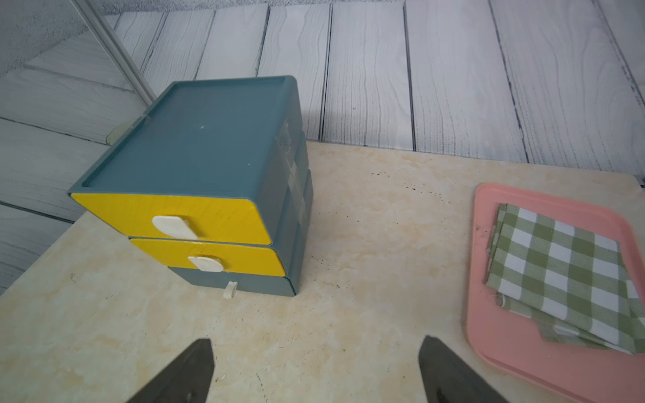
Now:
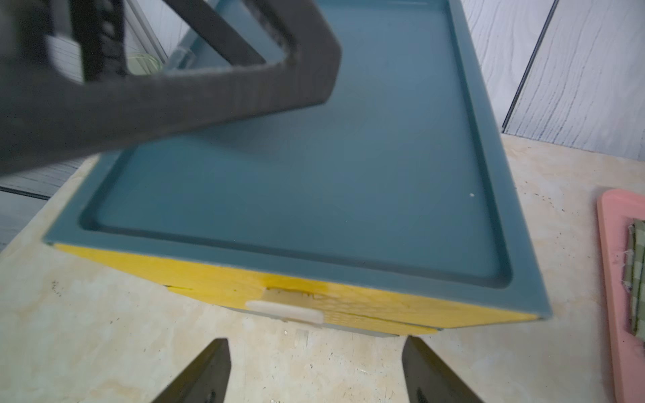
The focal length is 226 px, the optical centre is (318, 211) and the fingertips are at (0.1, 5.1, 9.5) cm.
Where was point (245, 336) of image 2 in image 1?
[198, 302]
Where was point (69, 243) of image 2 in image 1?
[77, 192]
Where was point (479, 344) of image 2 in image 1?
[368, 299]
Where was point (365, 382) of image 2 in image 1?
[279, 329]
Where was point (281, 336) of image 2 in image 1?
[223, 301]
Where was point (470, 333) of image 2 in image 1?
[362, 292]
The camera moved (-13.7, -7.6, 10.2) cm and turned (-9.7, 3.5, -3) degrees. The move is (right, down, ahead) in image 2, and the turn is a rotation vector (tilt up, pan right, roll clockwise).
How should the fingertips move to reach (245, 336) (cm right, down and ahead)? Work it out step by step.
Match in image 1: (198, 302)
Lens distortion: small
With the camera's turn undone = (198, 302) rotated by (9.7, -3.5, 3) degrees = (183, 256)
Parallax in y = 256 - 336 = -80 px
Pixels from centre = 256 - 211 = 45 px
Depth = (focal length * move down - pixels from centre * move ahead) / parallax = (226 * (-7.6) - 45 * 10.2) / (-80) = (-1717.6 - 459) / (-80) = -2176.6 / (-80) = 27.2 cm
Right of the camera: about -8.7 cm
Down from the camera: about 14.0 cm
Offset = (right, down, depth) - fingertips = (-8.7, 14.0, 27.2) - (0.1, 5.1, 9.5) = (-8.8, 8.9, 17.7) cm
Between the fingers? no
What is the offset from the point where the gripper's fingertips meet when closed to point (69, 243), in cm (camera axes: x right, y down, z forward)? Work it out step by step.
Match in image 1: (77, 192)
Lens distortion: small
With the camera's turn undone = (77, 192) rotated by (9.7, -3.5, 3) degrees = (38, 135)
Parallax in y = 135 - 243 = -108 px
Pixels from centre = 135 - 211 = -76 px
Depth = (focal length * move down - pixels from centre * move ahead) / parallax = (226 * (-7.6) - (-76) * 10.2) / (-108) = (-1717.6 - (-775.2)) / (-108) = -942.4 / (-108) = 8.7 cm
Right of the camera: about -9.6 cm
Down from the camera: about 1.1 cm
Offset = (right, down, depth) - fingertips = (-9.6, 1.1, 8.7) - (0.1, 5.1, 9.5) = (-9.7, -4.0, -0.8) cm
Between the fingers? no
